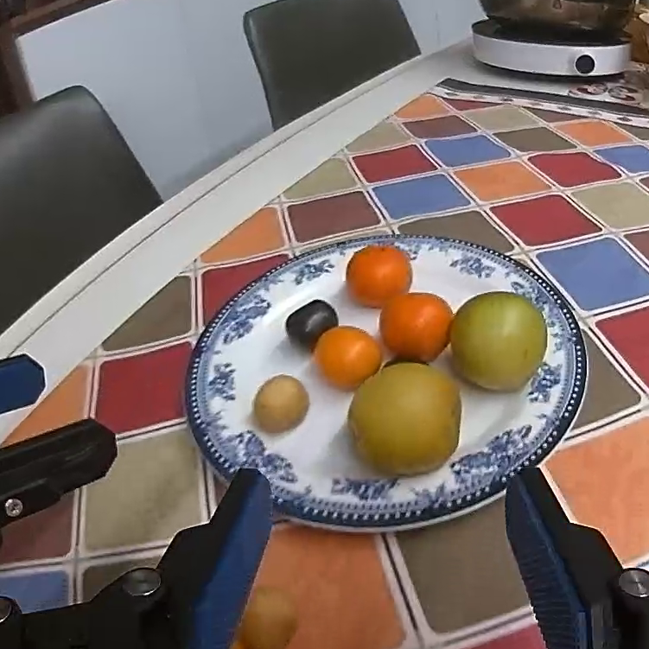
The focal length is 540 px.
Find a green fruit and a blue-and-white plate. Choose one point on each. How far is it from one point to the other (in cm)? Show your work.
Green fruit: at (498, 344), depth ≈ 24.7 cm
Blue-and-white plate: at (310, 465), depth ≈ 24.3 cm
Gap across the image ≈ 10.4 cm
Depth gap = 24.7 - 24.3 = 0.4 cm
Distance = √(gap across the image² + depth gap²) = √(10.4² + 0.4²) = 10.4 cm
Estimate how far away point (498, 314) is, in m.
0.250
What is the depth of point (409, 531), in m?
0.221
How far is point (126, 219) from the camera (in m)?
0.770
